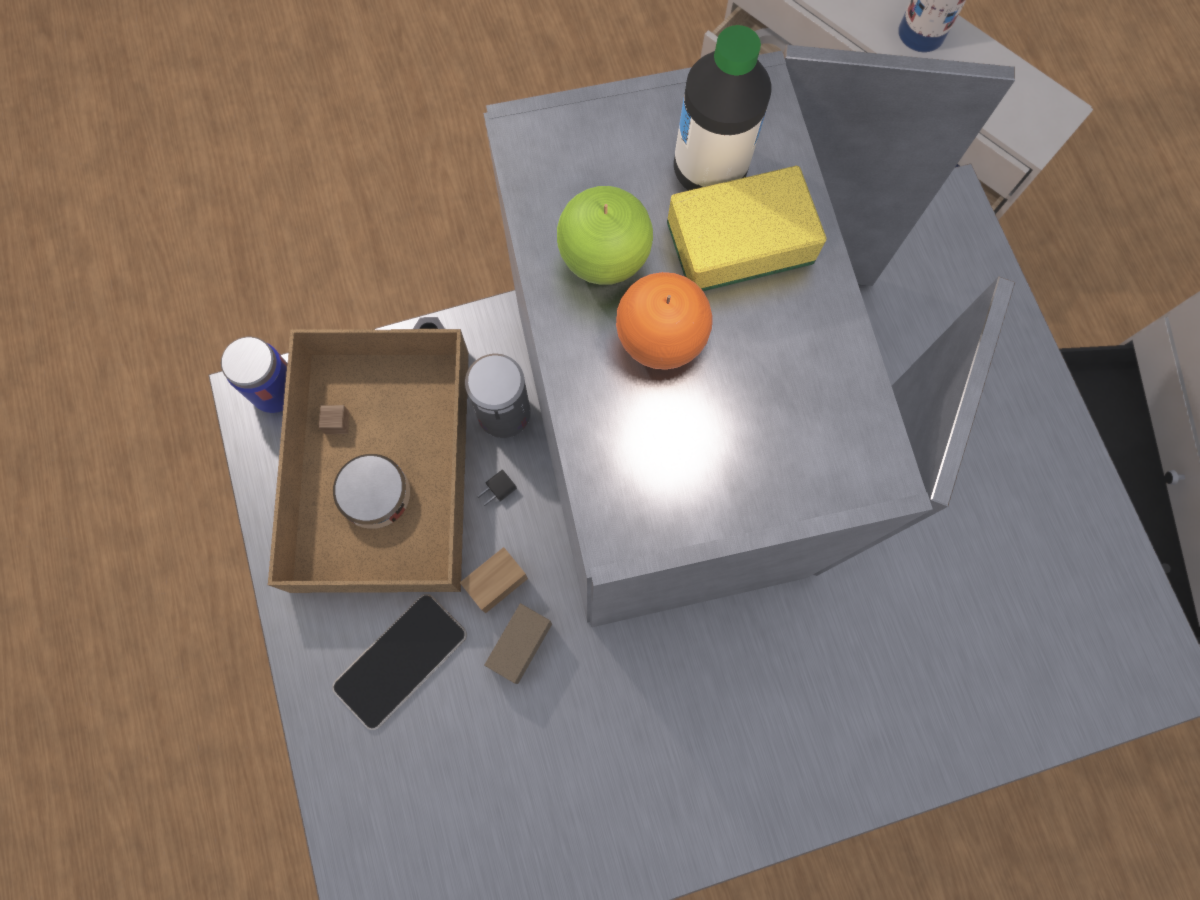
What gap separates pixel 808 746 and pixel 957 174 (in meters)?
0.772

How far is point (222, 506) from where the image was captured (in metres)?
1.955

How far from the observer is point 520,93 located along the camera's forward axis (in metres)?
2.239

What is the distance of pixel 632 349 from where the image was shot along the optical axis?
0.663 meters

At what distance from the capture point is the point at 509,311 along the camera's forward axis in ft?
3.783

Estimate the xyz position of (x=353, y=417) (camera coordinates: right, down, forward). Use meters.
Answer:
(-0.303, -0.040, 1.110)

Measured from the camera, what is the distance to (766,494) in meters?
0.677

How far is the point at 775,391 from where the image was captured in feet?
2.291

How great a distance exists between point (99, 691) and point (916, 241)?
5.789 ft

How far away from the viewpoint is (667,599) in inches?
35.99

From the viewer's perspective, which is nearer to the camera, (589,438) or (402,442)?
(589,438)

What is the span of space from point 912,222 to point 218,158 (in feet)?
5.857

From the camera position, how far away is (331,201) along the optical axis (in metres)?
2.153

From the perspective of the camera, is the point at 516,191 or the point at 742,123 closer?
the point at 742,123

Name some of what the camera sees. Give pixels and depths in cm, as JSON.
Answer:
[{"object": "can", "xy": [498, 395], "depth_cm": 99.4}]

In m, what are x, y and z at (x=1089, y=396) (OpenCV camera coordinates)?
(1.039, -0.114, 1.914)

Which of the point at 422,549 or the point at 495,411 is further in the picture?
the point at 422,549

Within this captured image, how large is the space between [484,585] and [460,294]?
1210 mm
